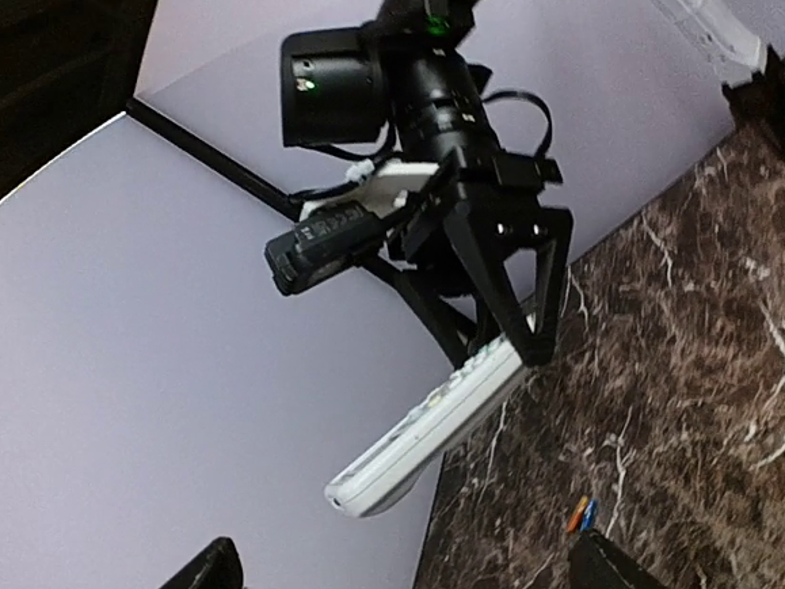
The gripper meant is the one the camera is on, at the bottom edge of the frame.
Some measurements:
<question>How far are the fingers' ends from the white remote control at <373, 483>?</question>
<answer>7.8 cm away.</answer>
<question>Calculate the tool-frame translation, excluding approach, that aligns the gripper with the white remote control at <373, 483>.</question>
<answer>You'd move 1.2 cm to the left and 4.0 cm down.</answer>
